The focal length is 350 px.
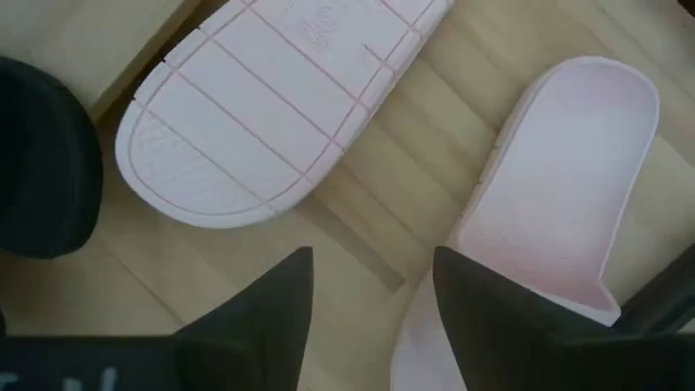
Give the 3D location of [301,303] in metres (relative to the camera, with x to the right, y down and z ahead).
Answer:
(-0.010, 0.025, 0.084)

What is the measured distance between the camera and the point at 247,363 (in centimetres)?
5.0

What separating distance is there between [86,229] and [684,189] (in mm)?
388

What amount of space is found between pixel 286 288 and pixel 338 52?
146mm

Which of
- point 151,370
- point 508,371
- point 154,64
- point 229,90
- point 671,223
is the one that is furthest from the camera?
point 671,223

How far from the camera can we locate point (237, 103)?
0.185m

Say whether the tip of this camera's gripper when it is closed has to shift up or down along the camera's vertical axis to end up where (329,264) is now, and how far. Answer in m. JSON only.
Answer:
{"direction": "down", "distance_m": 0.031}

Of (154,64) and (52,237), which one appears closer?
(52,237)

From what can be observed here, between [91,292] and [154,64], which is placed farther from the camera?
[91,292]

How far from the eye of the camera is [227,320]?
0.201 feet

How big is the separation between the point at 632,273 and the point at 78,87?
0.389 meters

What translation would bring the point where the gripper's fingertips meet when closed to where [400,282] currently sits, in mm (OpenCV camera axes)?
(31, 44, 149)

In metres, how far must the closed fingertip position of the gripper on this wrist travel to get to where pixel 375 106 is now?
0.112

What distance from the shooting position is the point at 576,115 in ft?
0.709

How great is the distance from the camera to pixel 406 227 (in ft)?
0.836

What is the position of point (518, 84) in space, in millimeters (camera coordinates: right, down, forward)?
(121, -78, 242)

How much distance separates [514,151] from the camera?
8.61 inches

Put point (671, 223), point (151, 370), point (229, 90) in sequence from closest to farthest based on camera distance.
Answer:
1. point (151, 370)
2. point (229, 90)
3. point (671, 223)

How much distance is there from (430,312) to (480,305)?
155 millimetres

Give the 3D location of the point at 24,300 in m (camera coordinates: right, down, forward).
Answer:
(-0.250, 0.081, 0.273)

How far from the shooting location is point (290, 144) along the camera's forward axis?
0.188m

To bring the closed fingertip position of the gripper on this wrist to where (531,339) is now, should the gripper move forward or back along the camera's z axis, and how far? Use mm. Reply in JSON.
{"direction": "back", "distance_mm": 49}

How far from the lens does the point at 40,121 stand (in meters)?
0.187

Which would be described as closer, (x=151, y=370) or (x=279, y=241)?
(x=151, y=370)

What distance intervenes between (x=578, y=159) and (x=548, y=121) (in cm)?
3.1

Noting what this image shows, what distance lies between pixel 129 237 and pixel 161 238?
0.081 feet

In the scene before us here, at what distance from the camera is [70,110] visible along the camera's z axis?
0.193m
